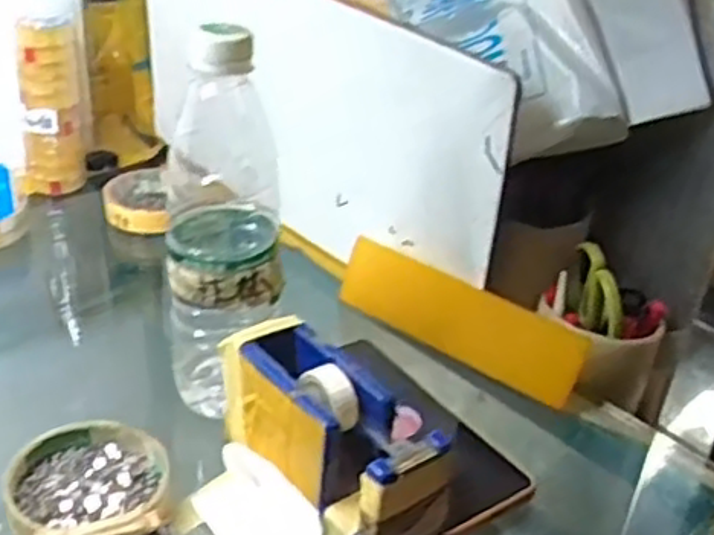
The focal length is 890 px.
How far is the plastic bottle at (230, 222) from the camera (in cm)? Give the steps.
Edge pixels: (208, 22), (218, 420)
Actual size ≈ 22.2 cm
Size in pixels = sqrt((218 - 208)^2 + (420 - 22)^2) = 398 px
Depth = focal length * actual size / size in pixels = 890 * 22.2 / 398 = 49.6 cm
